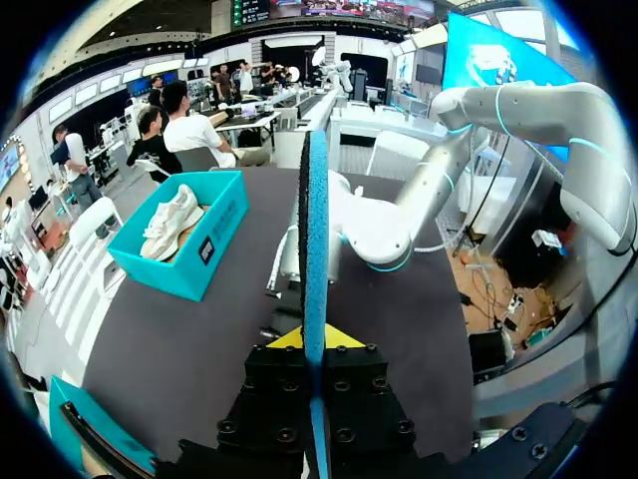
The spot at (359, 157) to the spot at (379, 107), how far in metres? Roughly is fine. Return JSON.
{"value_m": 1.2}
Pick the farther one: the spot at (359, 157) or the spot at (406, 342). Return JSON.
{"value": "spot at (359, 157)"}
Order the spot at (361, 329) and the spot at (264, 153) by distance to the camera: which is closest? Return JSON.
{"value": "spot at (361, 329)"}
